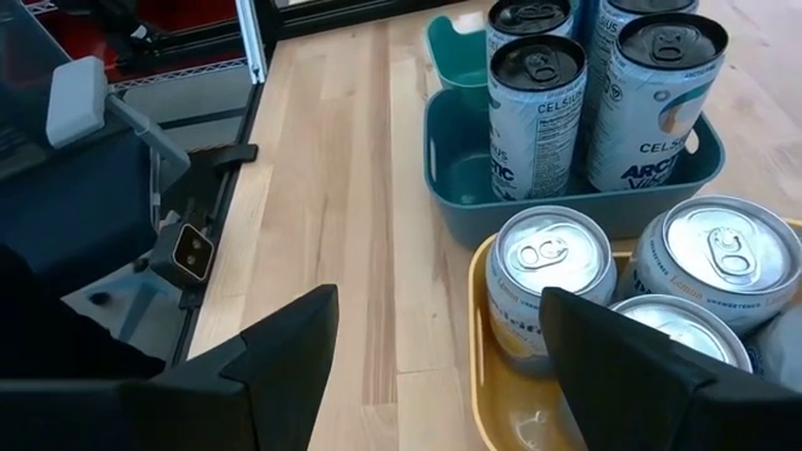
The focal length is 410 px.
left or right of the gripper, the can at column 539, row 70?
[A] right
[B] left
[A] right
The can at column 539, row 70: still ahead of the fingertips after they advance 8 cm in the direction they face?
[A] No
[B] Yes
[B] Yes
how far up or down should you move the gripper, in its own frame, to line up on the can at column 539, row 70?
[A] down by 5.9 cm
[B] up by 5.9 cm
[B] up by 5.9 cm
